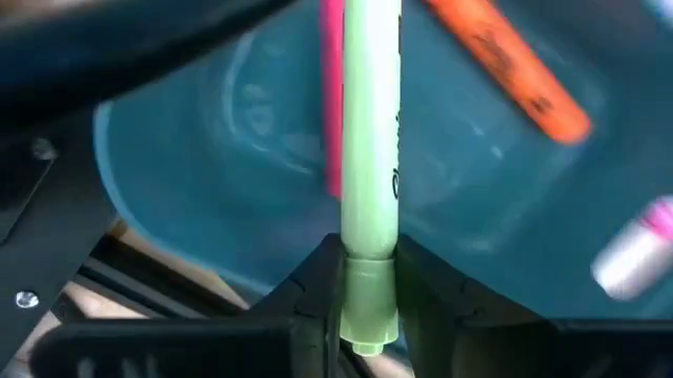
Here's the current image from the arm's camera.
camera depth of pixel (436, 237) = 19.8 cm
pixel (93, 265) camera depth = 16.1 cm
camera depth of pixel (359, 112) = 9.0 cm
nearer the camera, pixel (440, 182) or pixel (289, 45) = pixel (289, 45)
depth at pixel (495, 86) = 17.0 cm
